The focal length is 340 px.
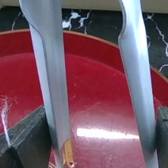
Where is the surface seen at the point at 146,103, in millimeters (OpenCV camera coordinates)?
(21, 6, 113)

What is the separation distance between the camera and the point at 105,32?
1.164 ft

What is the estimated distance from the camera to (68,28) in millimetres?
361

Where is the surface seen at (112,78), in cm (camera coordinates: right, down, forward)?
(2.8, -0.6, 32.0)

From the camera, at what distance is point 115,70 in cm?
32.2

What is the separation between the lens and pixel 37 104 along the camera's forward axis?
31.5cm

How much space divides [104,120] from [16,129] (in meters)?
0.191

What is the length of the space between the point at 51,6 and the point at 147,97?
4.2 centimetres

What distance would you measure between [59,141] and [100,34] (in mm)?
229

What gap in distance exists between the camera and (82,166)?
28.3cm

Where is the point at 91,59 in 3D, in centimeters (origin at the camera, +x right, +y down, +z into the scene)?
(0.8, -2.3, 32.8)

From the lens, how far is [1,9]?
0.381 m

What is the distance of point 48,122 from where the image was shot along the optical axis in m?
0.131

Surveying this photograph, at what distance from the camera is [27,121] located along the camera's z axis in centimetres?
12.5

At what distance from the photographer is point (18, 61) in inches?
13.24
